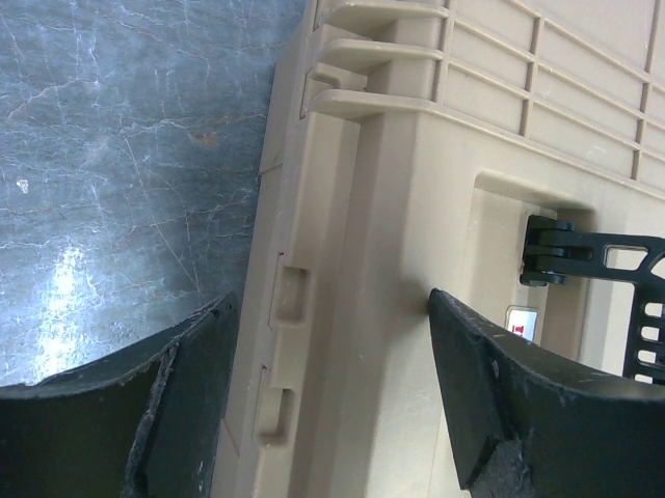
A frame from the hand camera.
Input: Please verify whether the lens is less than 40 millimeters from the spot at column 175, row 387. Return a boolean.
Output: false
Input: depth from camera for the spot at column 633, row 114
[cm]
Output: 20 centimeters
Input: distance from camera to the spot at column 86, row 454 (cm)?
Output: 6 centimeters
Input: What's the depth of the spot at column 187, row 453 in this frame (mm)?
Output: 99 millimeters
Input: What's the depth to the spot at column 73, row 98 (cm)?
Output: 28 centimeters
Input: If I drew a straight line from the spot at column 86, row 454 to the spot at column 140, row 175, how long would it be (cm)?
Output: 28 centimeters
